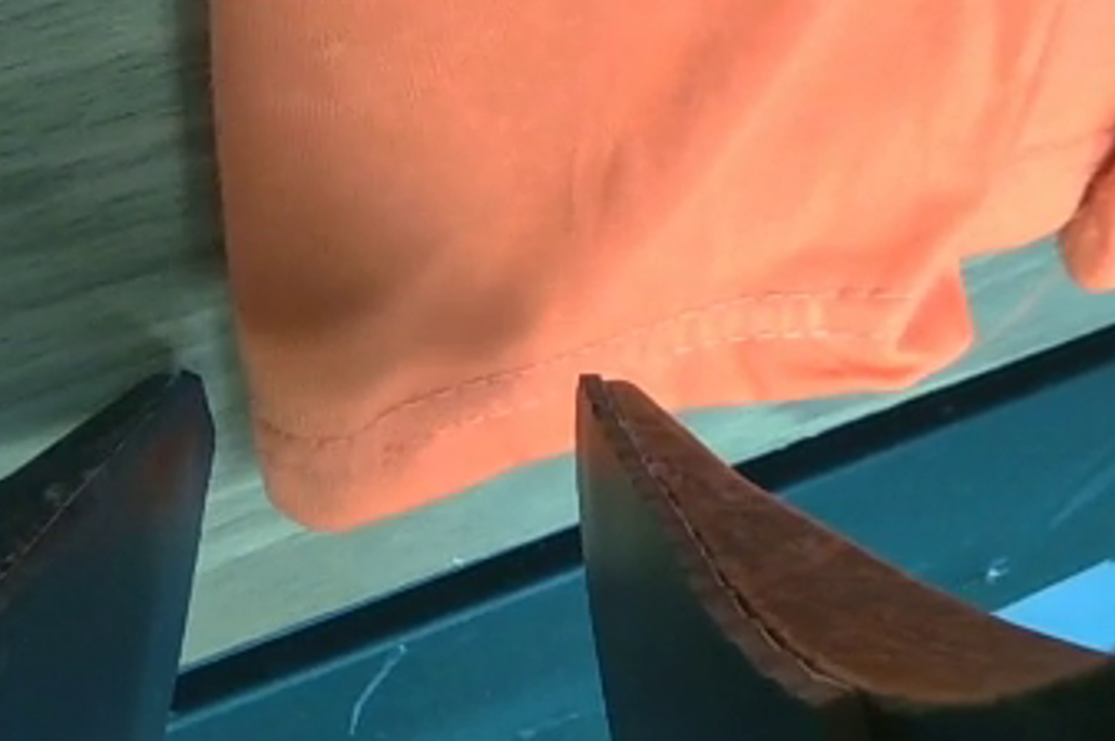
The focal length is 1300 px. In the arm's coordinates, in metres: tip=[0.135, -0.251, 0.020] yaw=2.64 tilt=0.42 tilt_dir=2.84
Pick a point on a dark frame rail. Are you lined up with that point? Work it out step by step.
Dark frame rail: at (464, 686)
Going straight down, the gripper lands at: (383, 391)
Gap right in the image: about 0.018 m
Gap up in the image: about -0.121 m
Image right, in the arm's axes = (cos(yaw), sin(yaw)) = (cos(2.64), sin(2.64)) = (-0.877, 0.481)
Image up, in the arm's axes = (-sin(yaw), cos(yaw)) = (-0.481, -0.877)
Move = gap right * image right + gap up * image up = 0.018 * (-0.877, 0.481) + (-0.121) * (-0.481, -0.877) = (0.042, 0.115) m
New position = tip + move = (0.135, -0.251) + (0.042, 0.115) = (0.177, -0.136) m
Length of the move = sqrt(0.042^2 + 0.115^2) = 0.122 m
Lined up (within 0.02 m)? 0.122 >= 0.02, so no
